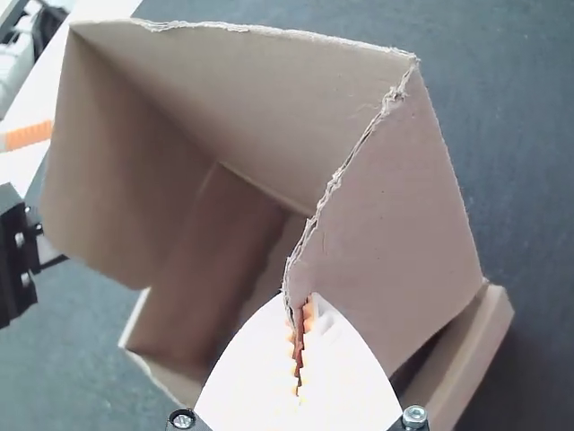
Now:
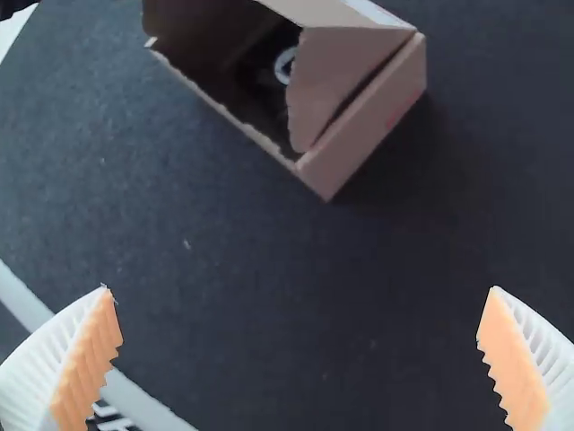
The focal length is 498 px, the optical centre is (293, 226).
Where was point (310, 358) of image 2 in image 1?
out of view
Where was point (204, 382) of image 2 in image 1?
out of view
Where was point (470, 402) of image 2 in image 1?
out of view
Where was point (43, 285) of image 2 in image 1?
out of view
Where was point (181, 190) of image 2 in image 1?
out of view
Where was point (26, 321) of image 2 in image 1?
out of view
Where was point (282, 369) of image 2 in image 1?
out of view
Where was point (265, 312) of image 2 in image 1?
out of view
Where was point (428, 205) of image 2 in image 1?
out of view
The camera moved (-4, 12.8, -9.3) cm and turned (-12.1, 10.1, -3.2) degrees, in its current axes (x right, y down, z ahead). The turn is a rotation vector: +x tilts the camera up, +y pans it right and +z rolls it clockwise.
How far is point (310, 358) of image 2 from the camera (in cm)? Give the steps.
In image 1: out of view, so can't triangulate
Depth ≈ 36.4 cm
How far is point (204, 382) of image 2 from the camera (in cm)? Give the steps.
In image 1: out of view, so can't triangulate
Depth ≈ 38.1 cm
